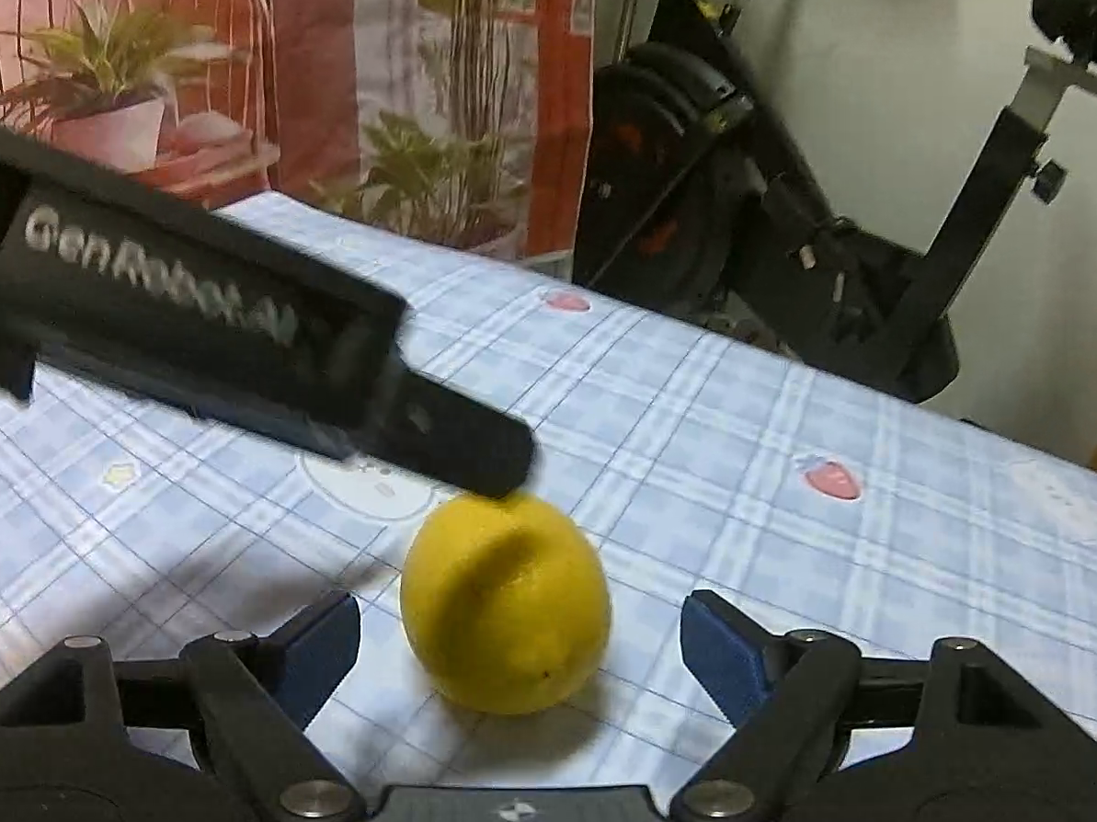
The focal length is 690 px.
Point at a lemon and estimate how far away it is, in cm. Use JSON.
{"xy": [503, 590], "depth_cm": 15.1}
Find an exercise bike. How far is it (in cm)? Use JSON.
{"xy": [707, 217], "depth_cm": 102.3}
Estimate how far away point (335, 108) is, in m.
0.812
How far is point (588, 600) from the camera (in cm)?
15.5
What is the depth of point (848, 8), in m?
0.926
